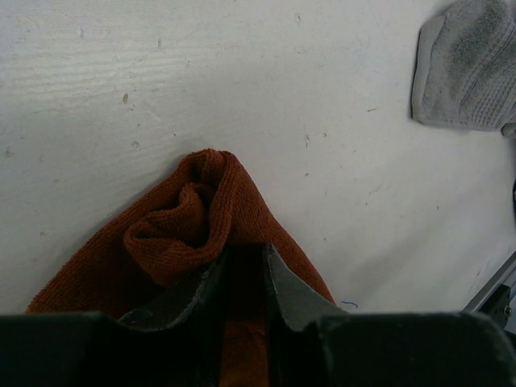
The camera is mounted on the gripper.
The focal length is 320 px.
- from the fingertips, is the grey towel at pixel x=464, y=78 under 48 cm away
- yes
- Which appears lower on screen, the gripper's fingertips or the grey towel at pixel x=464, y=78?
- the gripper's fingertips
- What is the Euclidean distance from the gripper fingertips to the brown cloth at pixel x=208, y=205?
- 1.3 in
